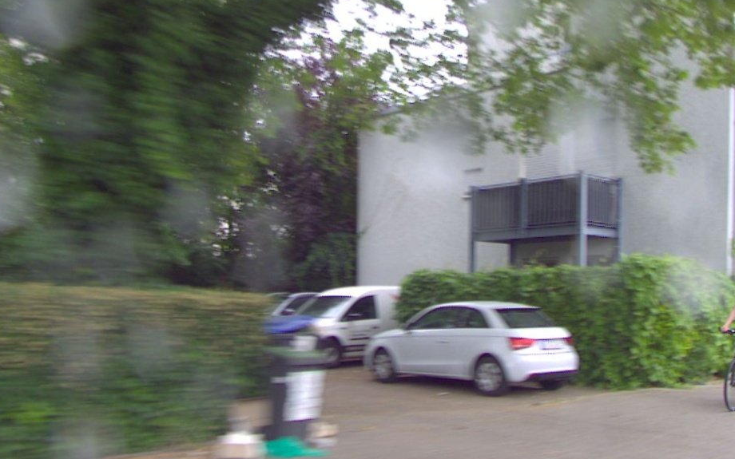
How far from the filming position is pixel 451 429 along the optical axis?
8431 mm

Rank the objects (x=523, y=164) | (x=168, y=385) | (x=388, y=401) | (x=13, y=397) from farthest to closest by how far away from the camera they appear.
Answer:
(x=523, y=164) → (x=388, y=401) → (x=168, y=385) → (x=13, y=397)

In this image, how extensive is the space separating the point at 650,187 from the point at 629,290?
13.0 feet

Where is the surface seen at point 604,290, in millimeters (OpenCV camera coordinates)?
(3920, 978, 13270)

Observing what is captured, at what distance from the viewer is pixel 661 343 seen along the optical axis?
512 inches

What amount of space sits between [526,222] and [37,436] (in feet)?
40.0

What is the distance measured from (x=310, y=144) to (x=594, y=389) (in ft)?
35.8

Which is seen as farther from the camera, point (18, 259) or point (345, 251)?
point (345, 251)

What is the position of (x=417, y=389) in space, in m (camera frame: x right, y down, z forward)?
(0.81, 2.49, 12.73)

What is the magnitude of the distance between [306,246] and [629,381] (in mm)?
11804

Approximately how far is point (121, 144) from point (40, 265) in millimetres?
1420

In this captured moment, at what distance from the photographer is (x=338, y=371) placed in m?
15.6

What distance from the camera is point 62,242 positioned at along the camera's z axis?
7695 mm

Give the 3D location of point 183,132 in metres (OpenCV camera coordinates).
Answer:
(-1.85, -0.93, 8.00)

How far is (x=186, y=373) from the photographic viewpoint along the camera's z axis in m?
7.04

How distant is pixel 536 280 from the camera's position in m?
14.5

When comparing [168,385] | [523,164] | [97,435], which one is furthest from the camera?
[523,164]

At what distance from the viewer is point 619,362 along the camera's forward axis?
1307 cm

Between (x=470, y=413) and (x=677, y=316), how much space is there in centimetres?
516

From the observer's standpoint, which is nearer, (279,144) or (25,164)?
(25,164)

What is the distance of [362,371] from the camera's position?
609 inches

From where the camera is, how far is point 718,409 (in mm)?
10352

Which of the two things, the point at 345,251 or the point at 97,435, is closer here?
the point at 97,435
